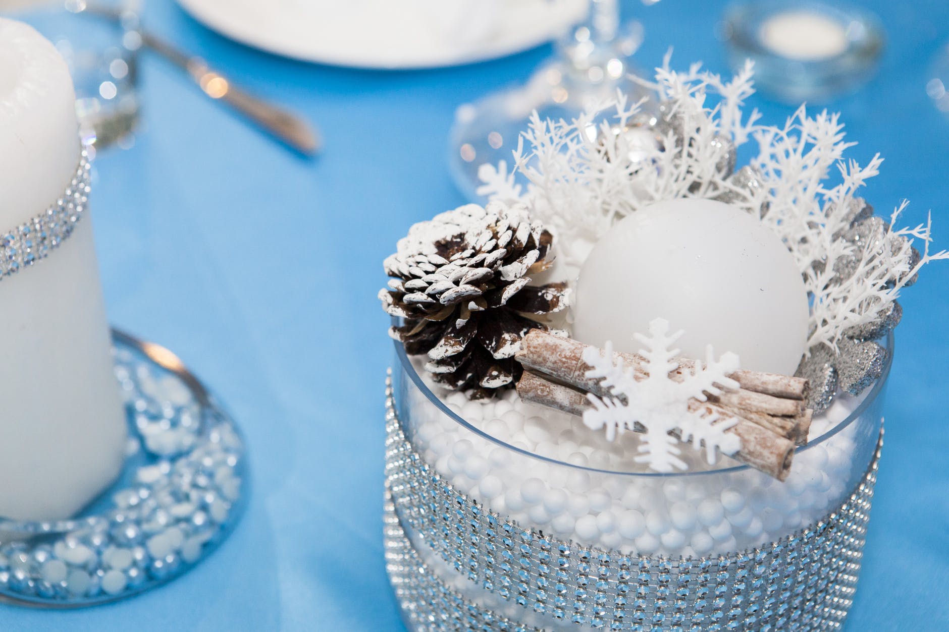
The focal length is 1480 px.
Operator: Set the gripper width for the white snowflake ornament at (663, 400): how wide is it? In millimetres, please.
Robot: Looks like 49mm.
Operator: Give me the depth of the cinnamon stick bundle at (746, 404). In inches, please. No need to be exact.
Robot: The camera is 17in from the cinnamon stick bundle at (746, 404).
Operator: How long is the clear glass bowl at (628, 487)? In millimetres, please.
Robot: Roughly 128mm at its longest.
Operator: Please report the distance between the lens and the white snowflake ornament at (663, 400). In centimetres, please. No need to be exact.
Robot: It's 41cm away.
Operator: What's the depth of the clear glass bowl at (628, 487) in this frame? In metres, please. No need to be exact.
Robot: It's roughly 0.42m from the lens.
